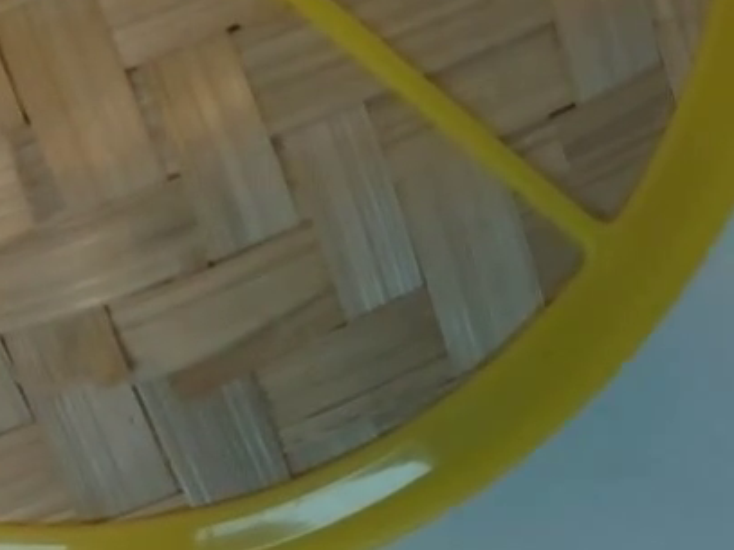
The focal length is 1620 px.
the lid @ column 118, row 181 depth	21 centimeters
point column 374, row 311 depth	22 centimeters
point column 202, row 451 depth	22 centimeters
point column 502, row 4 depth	22 centimeters
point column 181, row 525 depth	22 centimeters
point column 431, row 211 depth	22 centimeters
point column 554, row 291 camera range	23 centimeters
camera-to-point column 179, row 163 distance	21 centimeters
